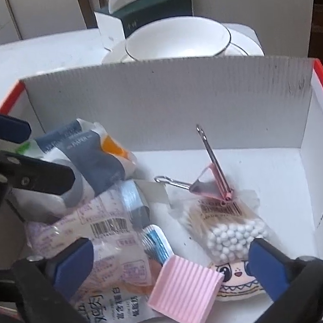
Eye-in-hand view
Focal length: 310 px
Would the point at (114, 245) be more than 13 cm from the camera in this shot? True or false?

true

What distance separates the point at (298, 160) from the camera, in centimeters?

30.1 cm

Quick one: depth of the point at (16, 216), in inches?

10.6 in

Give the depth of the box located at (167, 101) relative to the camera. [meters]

0.290 m

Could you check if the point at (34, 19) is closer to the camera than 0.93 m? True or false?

false

